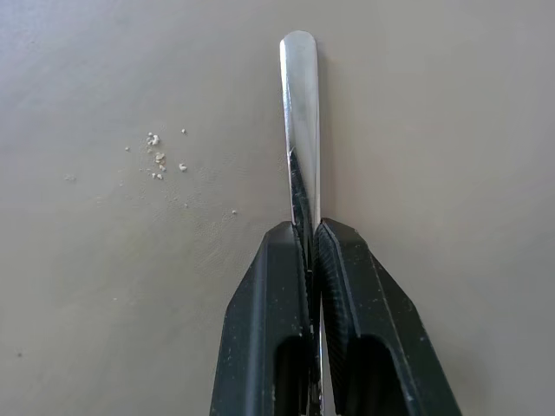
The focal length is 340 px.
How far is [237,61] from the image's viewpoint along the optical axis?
0.116 metres

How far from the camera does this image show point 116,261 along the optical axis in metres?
0.100

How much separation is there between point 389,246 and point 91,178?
0.095 meters

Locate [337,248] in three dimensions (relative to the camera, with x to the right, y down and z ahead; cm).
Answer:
(1.3, 0.9, 7.6)

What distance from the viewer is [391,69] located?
117 mm

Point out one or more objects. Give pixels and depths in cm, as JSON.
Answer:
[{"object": "small shiny silver metal spoon", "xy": [301, 130], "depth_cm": 10.3}]

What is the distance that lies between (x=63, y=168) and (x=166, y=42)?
0.056m

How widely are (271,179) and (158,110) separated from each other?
0.046 m

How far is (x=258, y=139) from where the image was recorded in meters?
0.109

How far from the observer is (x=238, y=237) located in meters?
0.101

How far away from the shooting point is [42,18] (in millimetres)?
125

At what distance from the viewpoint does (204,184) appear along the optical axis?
0.107 meters

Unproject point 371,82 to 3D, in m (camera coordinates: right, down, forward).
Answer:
(0.032, -0.043, 0.115)

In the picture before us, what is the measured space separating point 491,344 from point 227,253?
0.079 meters

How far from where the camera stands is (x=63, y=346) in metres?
0.094
